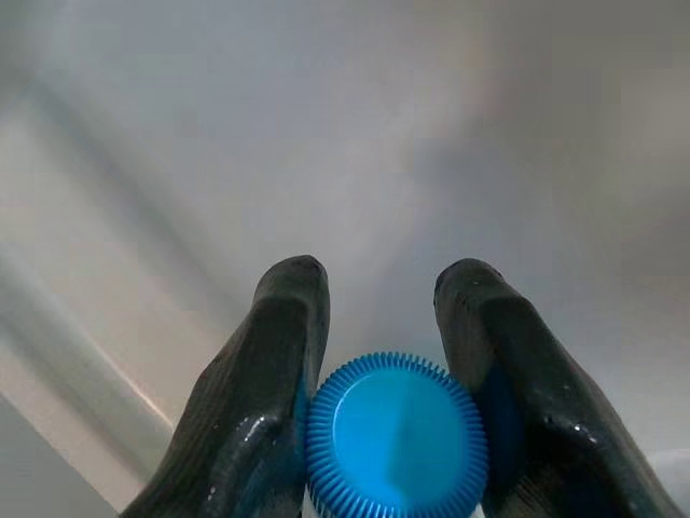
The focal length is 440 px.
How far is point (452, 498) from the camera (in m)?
0.063
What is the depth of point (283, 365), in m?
0.063
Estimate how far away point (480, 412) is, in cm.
6.9
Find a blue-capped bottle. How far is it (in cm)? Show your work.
Position in the image: (396, 437)
Endpoints: (307, 435), (484, 435)
Size in the image = 484 − 307 = 177 px
True size ≈ 2.7 cm
Depth = focal length × true size ÷ size in the image = 440 × 2.7 ÷ 177 = 6.7 cm
